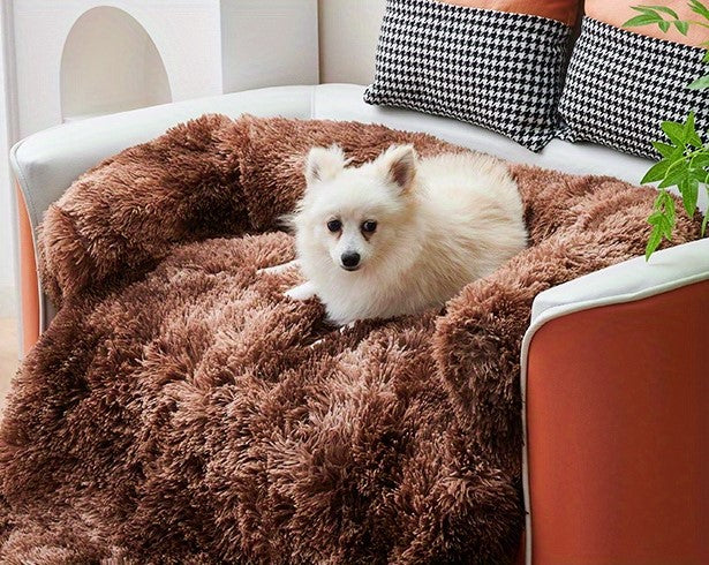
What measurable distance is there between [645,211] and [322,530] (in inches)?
26.6

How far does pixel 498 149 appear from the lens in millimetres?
2283

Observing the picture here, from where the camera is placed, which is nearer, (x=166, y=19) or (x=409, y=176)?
(x=409, y=176)

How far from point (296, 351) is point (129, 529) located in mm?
371

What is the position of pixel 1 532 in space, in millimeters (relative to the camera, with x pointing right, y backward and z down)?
(-588, -1809, 416)

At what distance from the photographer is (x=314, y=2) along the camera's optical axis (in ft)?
9.32

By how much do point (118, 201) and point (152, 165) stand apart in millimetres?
133

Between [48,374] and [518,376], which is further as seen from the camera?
[48,374]

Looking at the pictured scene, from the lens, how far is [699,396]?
4.47ft

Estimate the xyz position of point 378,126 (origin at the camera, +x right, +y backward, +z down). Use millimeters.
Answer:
(51, -2281, -328)

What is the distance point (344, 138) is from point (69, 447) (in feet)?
2.74

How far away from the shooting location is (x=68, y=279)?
2.00 m

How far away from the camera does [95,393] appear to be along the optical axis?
1.78 meters

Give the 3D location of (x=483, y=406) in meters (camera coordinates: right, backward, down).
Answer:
(0.16, -1.36, 0.16)

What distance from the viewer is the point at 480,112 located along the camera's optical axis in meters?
2.27

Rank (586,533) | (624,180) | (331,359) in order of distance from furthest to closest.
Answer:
(624,180) > (331,359) > (586,533)

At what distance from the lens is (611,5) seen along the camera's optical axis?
2039mm

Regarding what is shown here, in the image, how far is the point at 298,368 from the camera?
63.7 inches

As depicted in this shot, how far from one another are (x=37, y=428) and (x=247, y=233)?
61cm

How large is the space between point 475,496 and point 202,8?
1.74m

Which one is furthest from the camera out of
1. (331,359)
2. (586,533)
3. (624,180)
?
(624,180)

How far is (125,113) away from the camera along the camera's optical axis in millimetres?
2398

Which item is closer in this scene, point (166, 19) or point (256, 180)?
point (256, 180)
